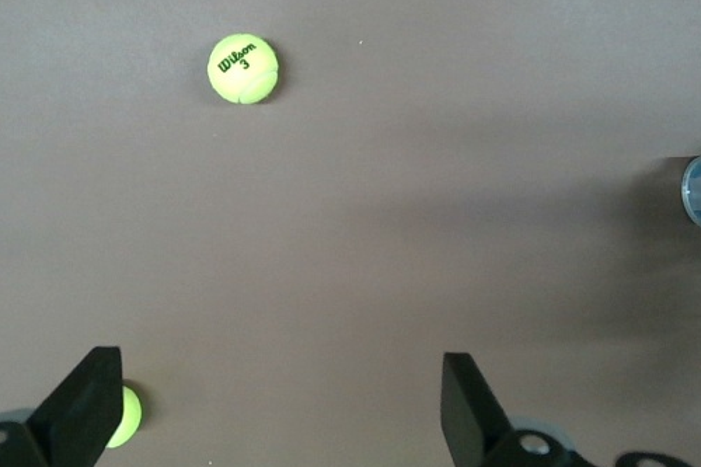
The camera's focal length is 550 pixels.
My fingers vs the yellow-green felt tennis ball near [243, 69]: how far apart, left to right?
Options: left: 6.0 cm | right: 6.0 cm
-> left: 6.0 cm
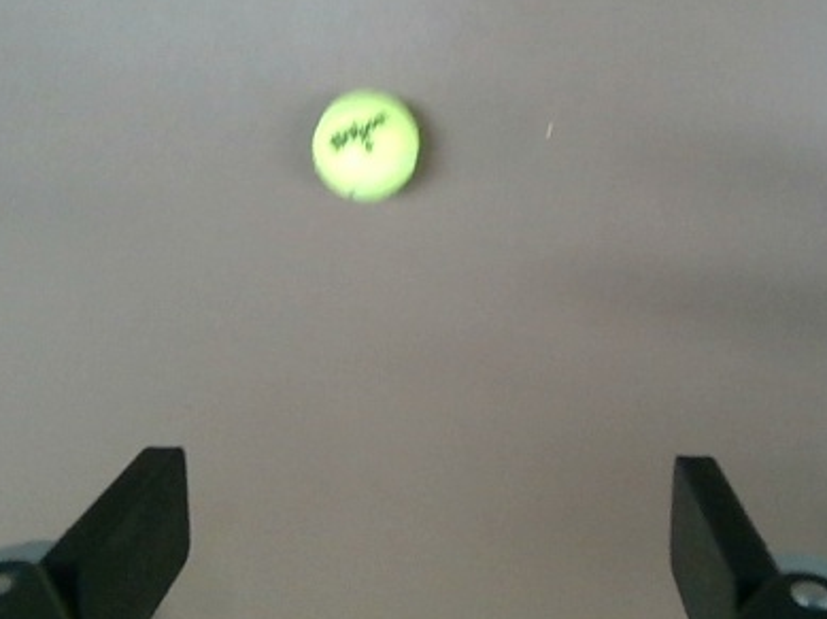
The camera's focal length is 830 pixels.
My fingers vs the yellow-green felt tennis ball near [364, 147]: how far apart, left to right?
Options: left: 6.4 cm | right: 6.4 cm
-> left: 6.4 cm
